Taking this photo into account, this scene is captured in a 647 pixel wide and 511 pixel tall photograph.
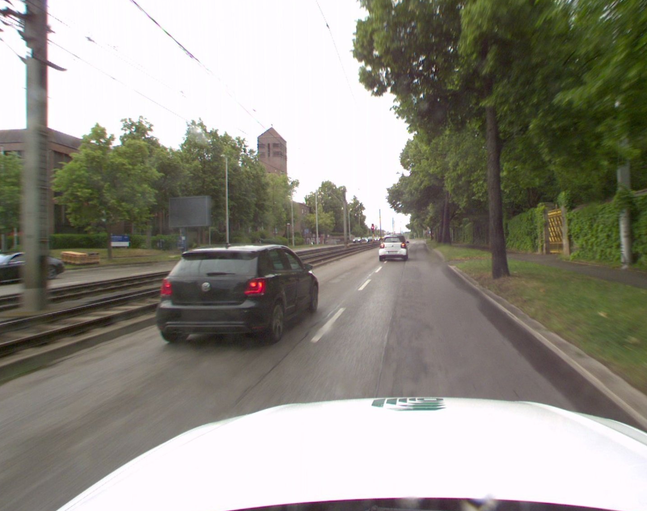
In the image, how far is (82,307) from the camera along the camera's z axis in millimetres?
11098

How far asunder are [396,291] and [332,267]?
9265 mm

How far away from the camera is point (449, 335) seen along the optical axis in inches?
252

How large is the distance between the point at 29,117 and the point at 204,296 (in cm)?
779

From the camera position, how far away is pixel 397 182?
160ft

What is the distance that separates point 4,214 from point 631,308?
29842 mm

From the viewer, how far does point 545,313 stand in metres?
6.68

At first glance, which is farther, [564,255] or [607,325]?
[564,255]

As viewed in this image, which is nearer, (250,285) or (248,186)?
(250,285)

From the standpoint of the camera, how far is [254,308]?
227 inches

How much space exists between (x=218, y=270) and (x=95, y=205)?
31777 mm

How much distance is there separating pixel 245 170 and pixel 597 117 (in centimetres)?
4977

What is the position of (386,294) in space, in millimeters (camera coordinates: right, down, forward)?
(1703, 990, 11242)

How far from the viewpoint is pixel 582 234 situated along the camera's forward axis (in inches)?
680

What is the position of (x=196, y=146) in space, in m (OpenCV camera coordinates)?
(-13.59, -12.12, 51.87)

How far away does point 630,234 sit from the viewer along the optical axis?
510 inches

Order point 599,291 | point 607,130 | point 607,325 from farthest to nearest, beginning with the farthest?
point 599,291
point 607,130
point 607,325

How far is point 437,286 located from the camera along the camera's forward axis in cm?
1231

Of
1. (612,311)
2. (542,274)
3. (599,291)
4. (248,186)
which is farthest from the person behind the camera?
(248,186)

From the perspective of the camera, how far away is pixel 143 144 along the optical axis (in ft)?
121

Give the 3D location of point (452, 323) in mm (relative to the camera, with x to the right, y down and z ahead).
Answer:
(2205, 1132, 7187)

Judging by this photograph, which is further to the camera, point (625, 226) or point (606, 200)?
point (606, 200)

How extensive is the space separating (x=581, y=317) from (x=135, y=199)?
33546mm
